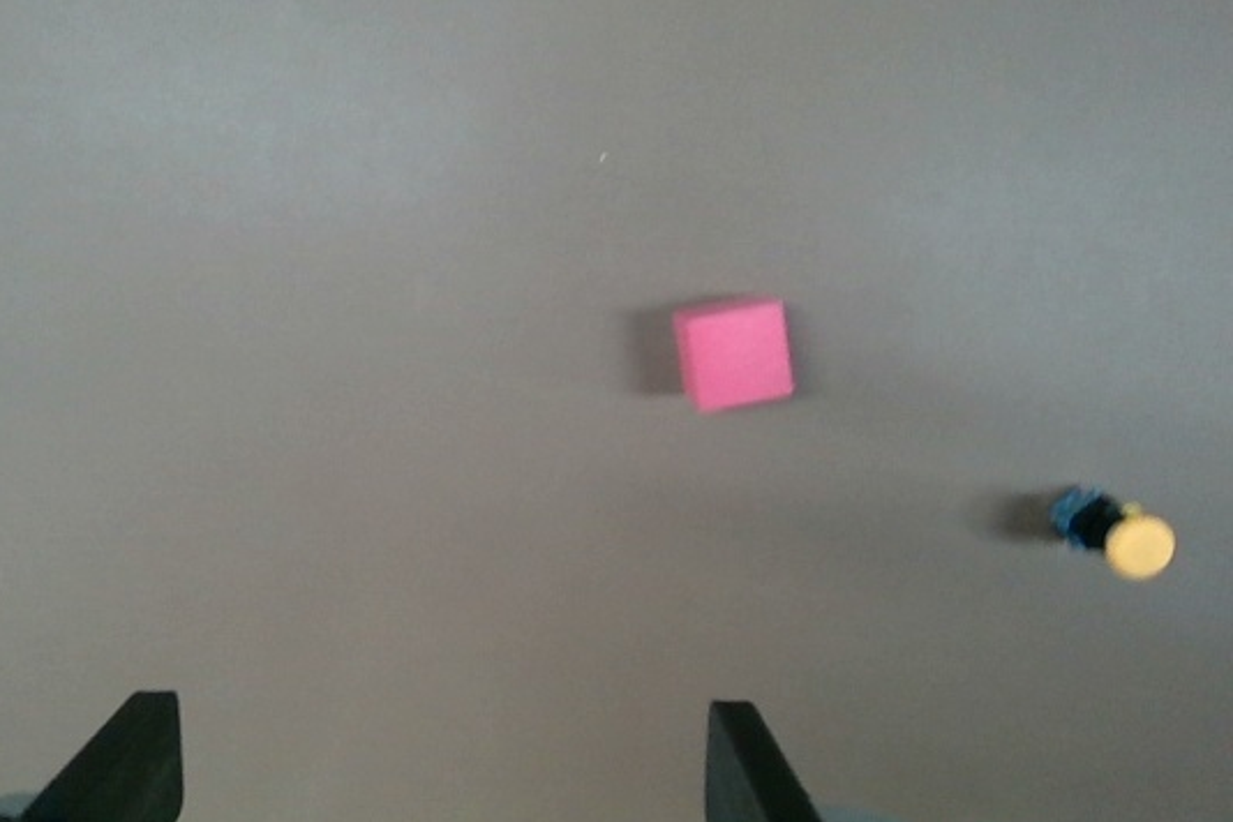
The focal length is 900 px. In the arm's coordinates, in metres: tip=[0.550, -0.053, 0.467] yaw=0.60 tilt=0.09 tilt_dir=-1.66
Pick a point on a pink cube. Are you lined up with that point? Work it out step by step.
Pink cube: pixel (733, 342)
Spot straight below the gripper: (527, 392)
Error right in the image ≈ 0.130 m
Error up in the image ≈ 0.038 m
Image right, in the arm's axes = (cos(yaw), sin(yaw)) = (cos(0.60), sin(0.60)) = (0.825, 0.565)
Image up, in the arm's axes = (-sin(yaw), cos(yaw)) = (-0.565, 0.825)
Move = error right * image right + error up * image up = 0.130 * (0.825, 0.565) + 0.038 * (-0.565, 0.825) = (0.086, 0.105) m
Target = tip + move = (0.550, -0.053) + (0.086, 0.105) = (0.636, 0.052) m
Length of the move = sqrt(0.086^2 + 0.105^2) = 0.136 m
Lined up (within 0.02 m)? 0.136 >= 0.02, so no
